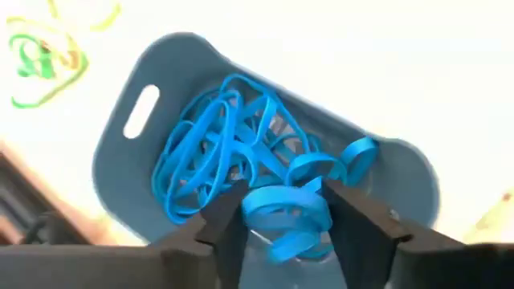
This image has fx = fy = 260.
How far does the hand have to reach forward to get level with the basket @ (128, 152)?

Approx. 4.4 centimetres.

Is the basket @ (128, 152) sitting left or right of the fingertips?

Left.

